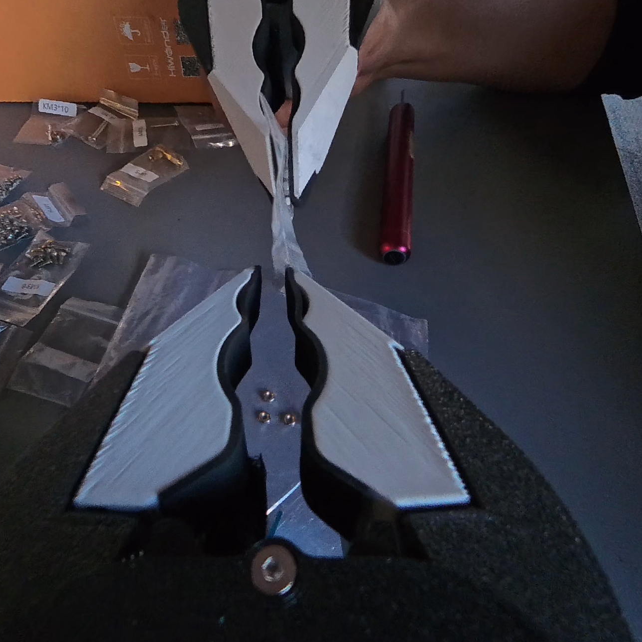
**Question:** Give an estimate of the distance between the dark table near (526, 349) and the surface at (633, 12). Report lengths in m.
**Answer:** 0.280 m

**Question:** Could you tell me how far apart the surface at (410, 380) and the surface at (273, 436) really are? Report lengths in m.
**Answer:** 0.122 m

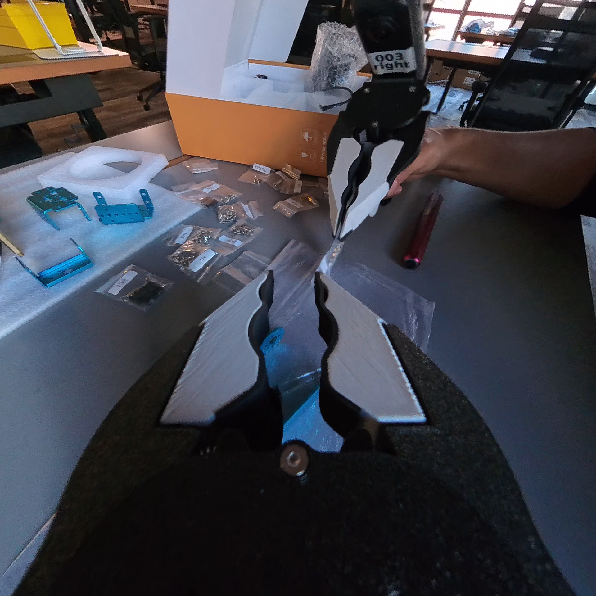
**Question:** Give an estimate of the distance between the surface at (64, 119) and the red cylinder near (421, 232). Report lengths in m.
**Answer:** 3.512 m

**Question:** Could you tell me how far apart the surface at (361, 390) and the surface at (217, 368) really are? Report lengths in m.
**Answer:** 0.043 m

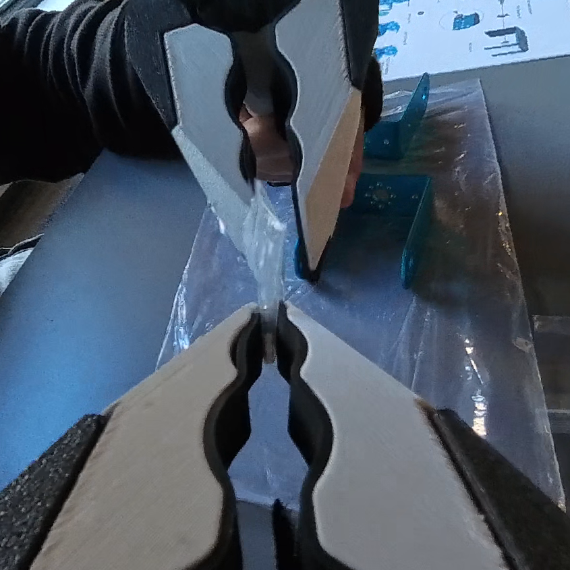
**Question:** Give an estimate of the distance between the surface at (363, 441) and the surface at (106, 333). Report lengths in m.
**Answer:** 0.236 m

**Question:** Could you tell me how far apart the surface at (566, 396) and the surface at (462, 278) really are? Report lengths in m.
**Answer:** 0.077 m

